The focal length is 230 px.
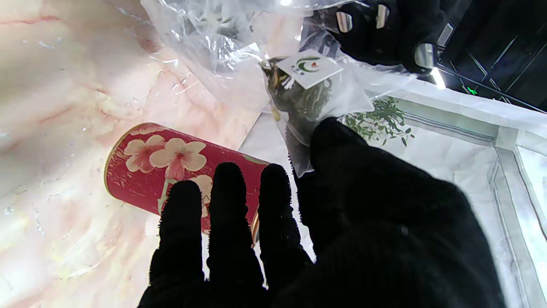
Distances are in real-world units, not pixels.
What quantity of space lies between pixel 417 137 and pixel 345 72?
2.559 feet

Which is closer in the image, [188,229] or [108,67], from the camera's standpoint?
[188,229]

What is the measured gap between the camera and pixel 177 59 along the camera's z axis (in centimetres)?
31.1

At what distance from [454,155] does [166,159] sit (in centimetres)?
78.8

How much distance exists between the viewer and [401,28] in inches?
5.45

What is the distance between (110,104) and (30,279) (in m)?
0.174

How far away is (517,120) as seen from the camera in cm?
81.0

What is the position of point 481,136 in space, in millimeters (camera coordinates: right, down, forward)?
(666, -48, 757)

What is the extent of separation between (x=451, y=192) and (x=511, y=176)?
2.814 feet

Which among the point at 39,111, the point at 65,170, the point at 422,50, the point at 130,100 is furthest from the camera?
the point at 130,100

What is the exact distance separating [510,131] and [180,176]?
3.403ft

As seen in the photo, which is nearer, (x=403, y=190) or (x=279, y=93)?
(x=403, y=190)

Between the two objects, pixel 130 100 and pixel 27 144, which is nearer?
pixel 27 144

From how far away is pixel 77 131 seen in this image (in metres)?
0.208

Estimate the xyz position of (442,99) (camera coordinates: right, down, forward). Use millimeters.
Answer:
(591, -185, 833)

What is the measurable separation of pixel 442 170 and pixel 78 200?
78.6 centimetres

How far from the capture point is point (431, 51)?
0.139 meters

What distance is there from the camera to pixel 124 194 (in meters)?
0.257

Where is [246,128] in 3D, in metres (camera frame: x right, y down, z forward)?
(-0.097, -0.071, 0.721)

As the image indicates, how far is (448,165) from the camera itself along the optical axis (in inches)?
26.35

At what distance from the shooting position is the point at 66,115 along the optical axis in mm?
193

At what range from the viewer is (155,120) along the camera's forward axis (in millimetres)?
303

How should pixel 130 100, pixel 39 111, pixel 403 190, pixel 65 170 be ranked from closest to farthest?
pixel 403 190 < pixel 39 111 < pixel 65 170 < pixel 130 100
